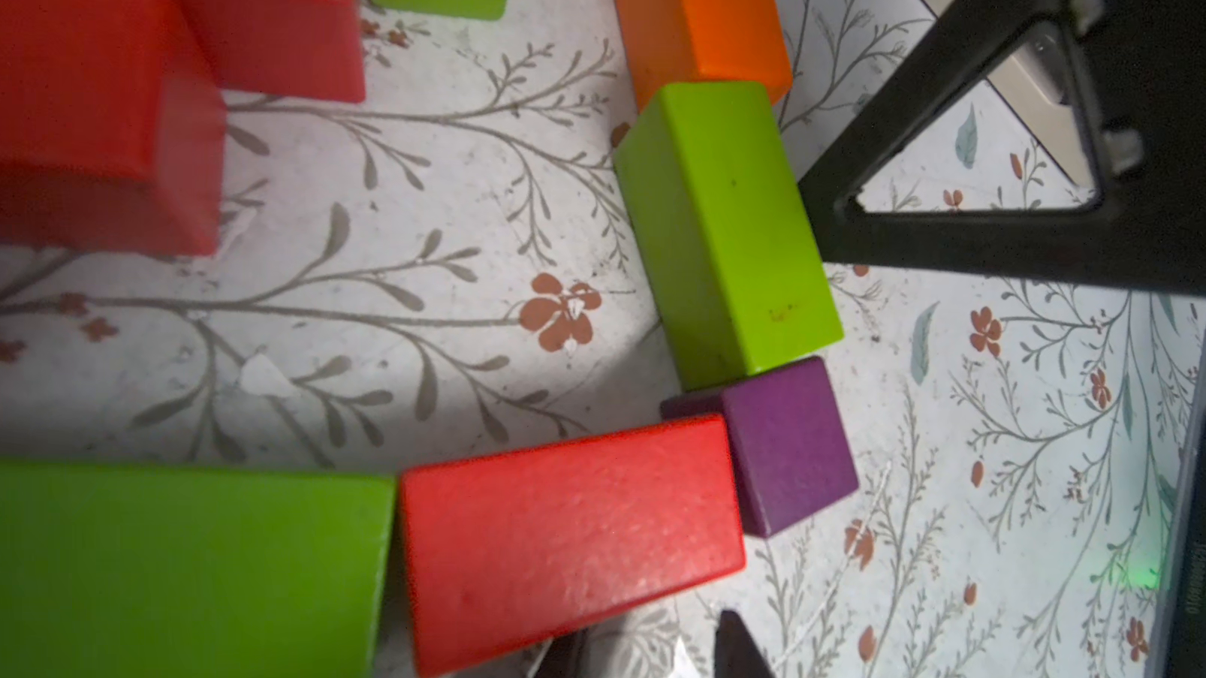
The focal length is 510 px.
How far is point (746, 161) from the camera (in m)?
0.113
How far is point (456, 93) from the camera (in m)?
0.116
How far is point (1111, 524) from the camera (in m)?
0.204
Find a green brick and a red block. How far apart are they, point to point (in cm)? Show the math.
Green brick: pixel (706, 176), depth: about 10.7 cm
Red block: pixel (551, 536), depth: about 8.1 cm
Offset in the image plane: about 6.8 cm
Depth offset = 10.7 - 8.1 = 2.6 cm
Total distance = sqrt(offset in the image plane^2 + depth offset^2) = sqrt(6.8^2 + 2.6^2) = 7.3 cm
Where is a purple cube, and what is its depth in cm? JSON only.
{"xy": [796, 474], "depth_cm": 10.4}
